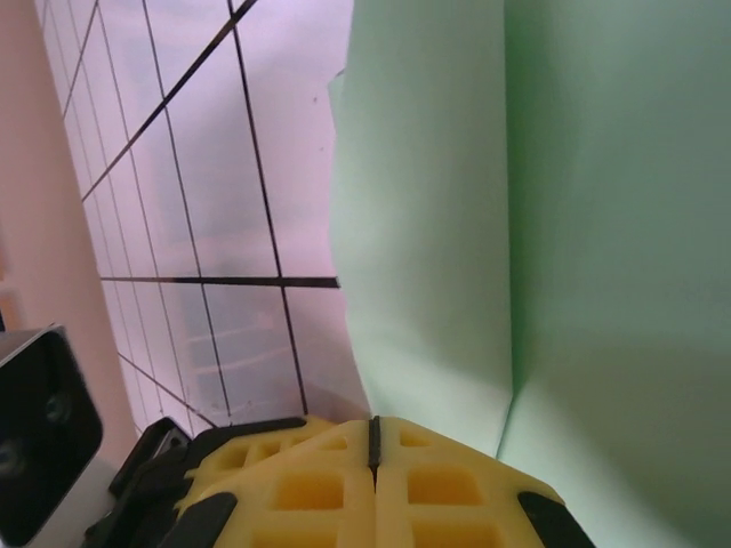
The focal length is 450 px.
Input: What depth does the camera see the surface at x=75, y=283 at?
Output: Roughly 0.595 m.
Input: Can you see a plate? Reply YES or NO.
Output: NO
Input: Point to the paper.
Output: x=548, y=228
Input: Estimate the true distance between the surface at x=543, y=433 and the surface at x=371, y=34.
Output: Around 0.100 m, point to point.
